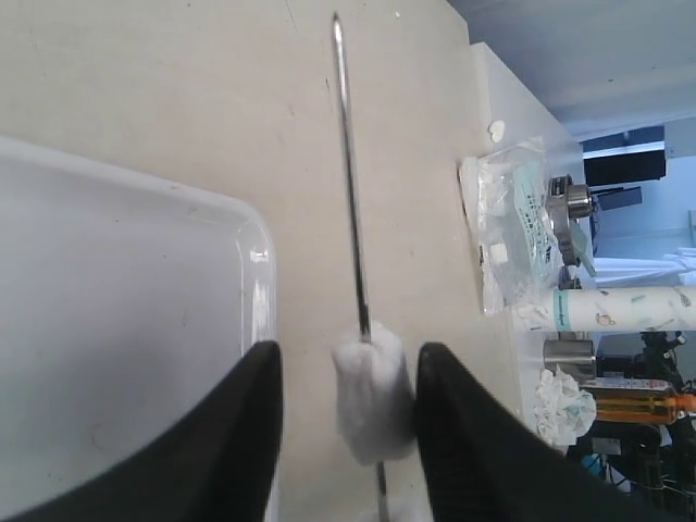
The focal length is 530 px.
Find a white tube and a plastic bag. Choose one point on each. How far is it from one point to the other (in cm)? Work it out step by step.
White tube: pixel (654, 309), depth: about 76.5 cm
Plastic bag: pixel (520, 252), depth: about 72.5 cm
Gap across the image: about 21.6 cm
Depth gap = 76.5 - 72.5 = 4.0 cm
Total distance = sqrt(gap across the image^2 + depth gap^2) = sqrt(21.6^2 + 4.0^2) = 22.0 cm
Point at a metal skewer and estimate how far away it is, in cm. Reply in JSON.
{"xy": [339, 46], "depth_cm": 42.4}
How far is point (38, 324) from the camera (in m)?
0.19
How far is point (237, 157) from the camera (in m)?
0.30
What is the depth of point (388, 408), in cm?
12.0
